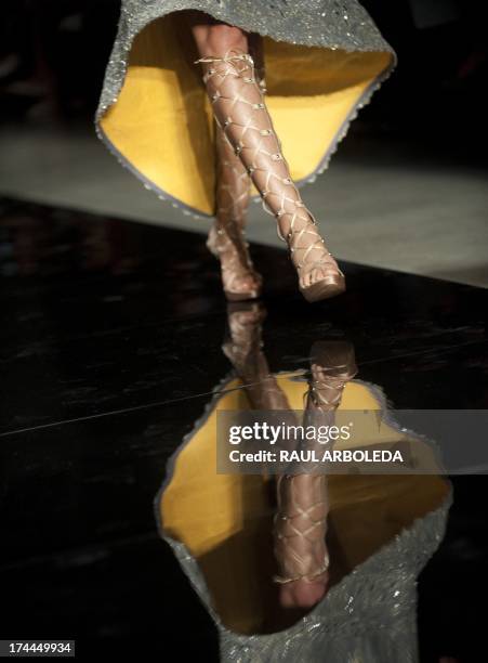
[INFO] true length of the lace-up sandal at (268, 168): 0.46 m
